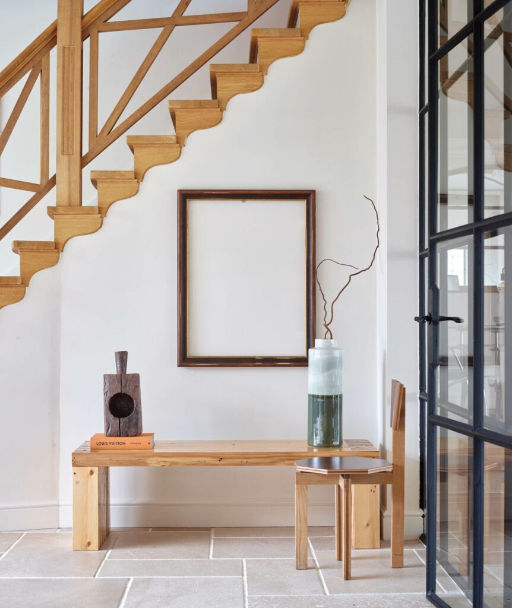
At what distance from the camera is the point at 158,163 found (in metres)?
3.81

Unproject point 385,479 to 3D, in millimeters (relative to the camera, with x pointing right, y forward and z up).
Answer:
(586, 3107, -797)

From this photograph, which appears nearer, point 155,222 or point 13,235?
point 155,222

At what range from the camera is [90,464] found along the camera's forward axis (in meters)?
3.35

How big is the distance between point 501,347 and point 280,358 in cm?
170

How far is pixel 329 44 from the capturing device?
12.6ft

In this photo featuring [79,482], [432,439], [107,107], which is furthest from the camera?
[107,107]

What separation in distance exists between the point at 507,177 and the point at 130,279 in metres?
2.20

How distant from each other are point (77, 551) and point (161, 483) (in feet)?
2.00

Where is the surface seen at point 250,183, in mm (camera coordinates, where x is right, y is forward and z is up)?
(-28, 3834, 677)

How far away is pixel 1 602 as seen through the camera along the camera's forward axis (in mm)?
2740

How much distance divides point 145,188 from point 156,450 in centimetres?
144

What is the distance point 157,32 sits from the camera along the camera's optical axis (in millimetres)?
4848

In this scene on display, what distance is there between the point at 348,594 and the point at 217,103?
101 inches

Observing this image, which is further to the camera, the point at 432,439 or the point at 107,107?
the point at 107,107

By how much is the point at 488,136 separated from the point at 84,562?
8.31 ft

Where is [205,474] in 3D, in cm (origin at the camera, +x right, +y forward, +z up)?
(-28, 380, -95)

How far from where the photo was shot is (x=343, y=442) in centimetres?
363

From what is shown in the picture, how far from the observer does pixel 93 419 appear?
12.4 ft

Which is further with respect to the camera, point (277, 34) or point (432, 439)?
point (277, 34)

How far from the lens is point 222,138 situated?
3832 millimetres

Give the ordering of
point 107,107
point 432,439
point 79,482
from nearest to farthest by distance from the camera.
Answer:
point 432,439
point 79,482
point 107,107

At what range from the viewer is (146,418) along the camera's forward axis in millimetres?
3793
